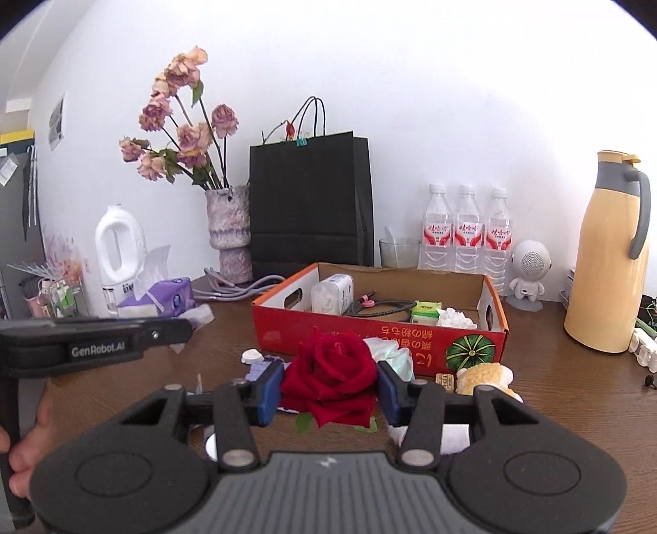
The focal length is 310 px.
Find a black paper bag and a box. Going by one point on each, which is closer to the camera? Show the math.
Black paper bag: at (311, 192), depth ~ 58.2 cm
Box: at (283, 321), depth ~ 39.9 cm
Depths: 39.9 < 58.2
Closer: box
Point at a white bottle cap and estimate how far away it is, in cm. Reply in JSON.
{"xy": [434, 188], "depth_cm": 55.0}
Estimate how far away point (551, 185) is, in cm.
47.7
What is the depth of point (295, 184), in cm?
59.4
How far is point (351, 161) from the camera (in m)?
0.52
